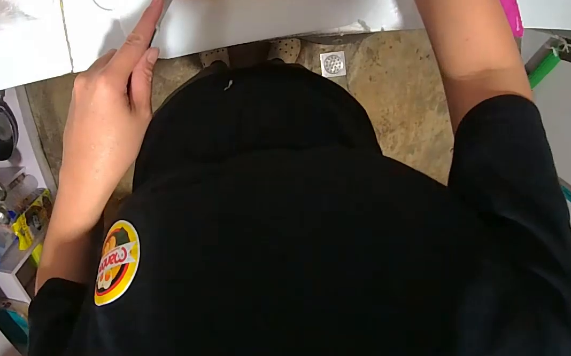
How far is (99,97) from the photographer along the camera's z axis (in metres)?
0.20

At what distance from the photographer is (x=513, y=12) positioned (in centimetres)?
32.1

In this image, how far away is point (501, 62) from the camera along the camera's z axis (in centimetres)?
19.9

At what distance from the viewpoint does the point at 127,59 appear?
0.692ft

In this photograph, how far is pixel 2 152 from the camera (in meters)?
1.10

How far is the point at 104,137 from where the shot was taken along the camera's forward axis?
0.21 metres

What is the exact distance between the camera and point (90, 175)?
221 millimetres
